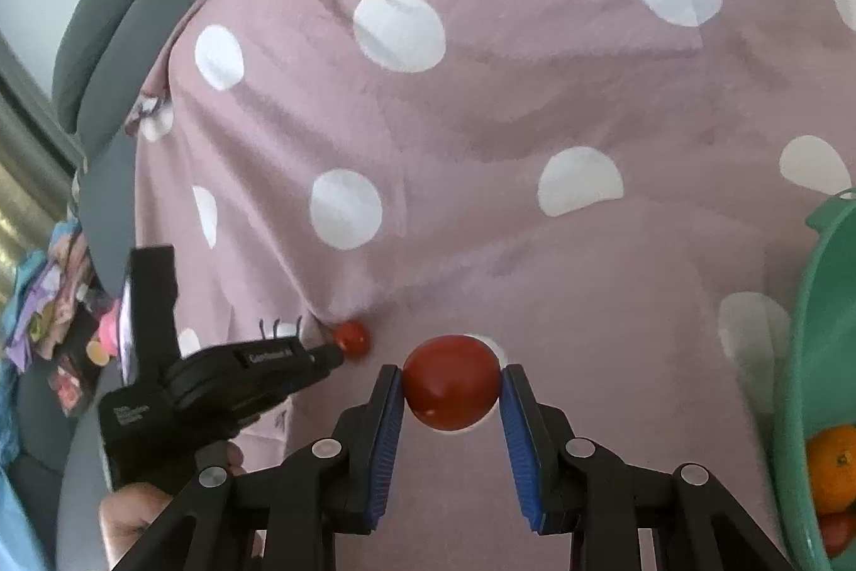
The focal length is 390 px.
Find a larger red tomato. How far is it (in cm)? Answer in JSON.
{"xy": [452, 381], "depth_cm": 11.4}
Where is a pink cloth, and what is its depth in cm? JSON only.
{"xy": [517, 109], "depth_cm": 26.3}
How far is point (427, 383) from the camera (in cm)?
11.3
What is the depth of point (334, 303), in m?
0.31
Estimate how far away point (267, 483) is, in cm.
6.7
